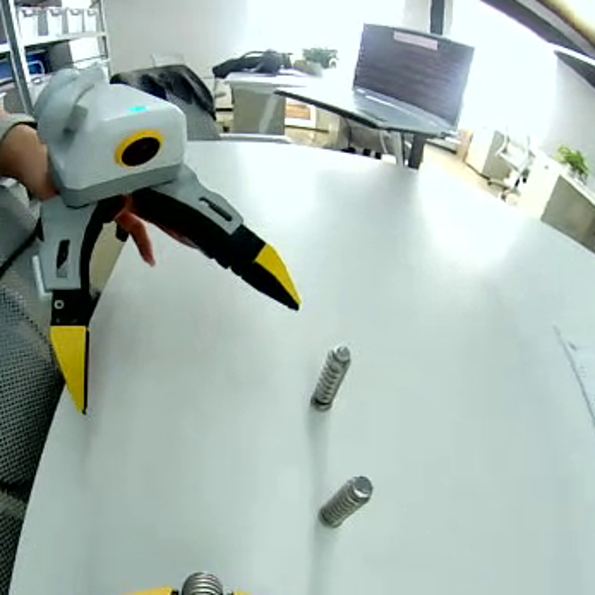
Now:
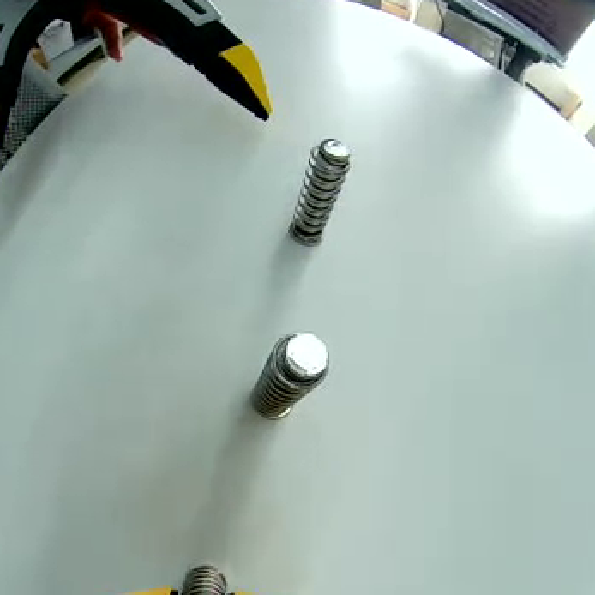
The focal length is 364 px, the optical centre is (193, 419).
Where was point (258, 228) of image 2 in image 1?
[290, 405]
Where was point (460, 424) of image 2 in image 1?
[444, 494]
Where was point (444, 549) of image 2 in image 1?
[458, 572]
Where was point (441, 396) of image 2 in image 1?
[427, 481]
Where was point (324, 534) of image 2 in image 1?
[381, 586]
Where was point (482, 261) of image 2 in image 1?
[434, 377]
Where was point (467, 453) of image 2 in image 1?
[453, 509]
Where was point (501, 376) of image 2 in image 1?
[463, 452]
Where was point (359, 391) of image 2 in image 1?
[377, 496]
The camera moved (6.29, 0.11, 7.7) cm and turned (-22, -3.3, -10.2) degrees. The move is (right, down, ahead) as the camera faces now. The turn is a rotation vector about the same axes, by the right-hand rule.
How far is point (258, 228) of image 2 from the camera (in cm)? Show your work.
Match in image 1: (290, 405)
Lens distortion: too large to triangulate
Estimated depth: about 15.7 cm
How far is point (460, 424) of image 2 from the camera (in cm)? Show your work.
Match in image 1: (444, 494)
Lens distortion: too large to triangulate
Estimated depth: about 13.9 cm
